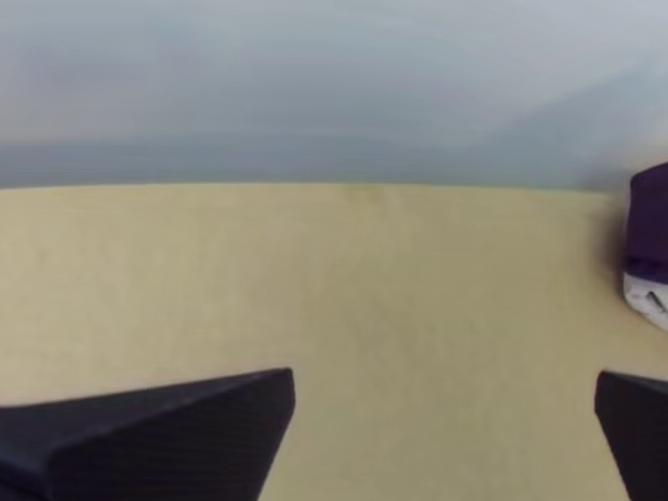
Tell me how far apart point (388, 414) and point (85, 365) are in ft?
0.745

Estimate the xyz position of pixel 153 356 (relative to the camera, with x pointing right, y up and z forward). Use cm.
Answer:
(-13.1, -7.3, 34.4)

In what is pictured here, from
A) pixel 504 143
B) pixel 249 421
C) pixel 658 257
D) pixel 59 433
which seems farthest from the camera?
pixel 504 143

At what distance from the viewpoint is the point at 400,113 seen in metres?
0.592

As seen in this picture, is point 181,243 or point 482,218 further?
point 482,218

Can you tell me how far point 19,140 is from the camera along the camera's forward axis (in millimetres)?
475

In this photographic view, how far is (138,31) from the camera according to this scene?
41.7 cm

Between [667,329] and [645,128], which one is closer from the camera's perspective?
[667,329]

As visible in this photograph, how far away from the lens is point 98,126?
0.497 metres

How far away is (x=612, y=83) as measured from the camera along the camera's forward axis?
1.973 feet

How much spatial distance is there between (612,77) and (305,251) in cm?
48.4

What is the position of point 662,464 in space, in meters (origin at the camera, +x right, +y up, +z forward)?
(0.054, -0.038, 0.069)

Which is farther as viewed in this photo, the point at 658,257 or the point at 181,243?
the point at 658,257

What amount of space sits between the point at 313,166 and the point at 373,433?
1.236 ft

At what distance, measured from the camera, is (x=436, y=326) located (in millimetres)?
426

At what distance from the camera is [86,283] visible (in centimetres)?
35.5

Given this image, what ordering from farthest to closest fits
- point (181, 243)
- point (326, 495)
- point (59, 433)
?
point (181, 243)
point (326, 495)
point (59, 433)

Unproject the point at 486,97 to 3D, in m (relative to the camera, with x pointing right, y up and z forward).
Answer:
(0.183, 0.191, 0.592)

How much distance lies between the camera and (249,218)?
16.91 inches

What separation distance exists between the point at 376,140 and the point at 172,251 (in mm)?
327

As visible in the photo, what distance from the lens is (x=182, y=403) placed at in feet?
0.234

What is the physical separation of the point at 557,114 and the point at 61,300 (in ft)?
2.088

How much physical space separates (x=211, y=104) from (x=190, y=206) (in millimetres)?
155
